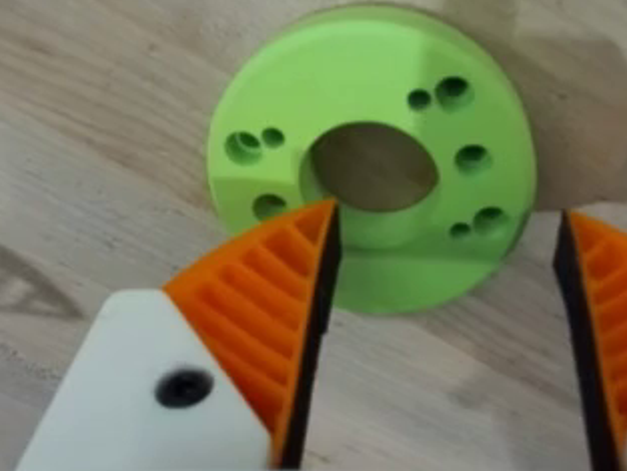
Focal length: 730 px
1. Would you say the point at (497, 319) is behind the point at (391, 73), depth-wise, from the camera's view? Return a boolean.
true
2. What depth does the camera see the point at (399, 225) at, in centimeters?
around 22.3 cm
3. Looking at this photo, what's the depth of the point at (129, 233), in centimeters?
around 25.1 cm
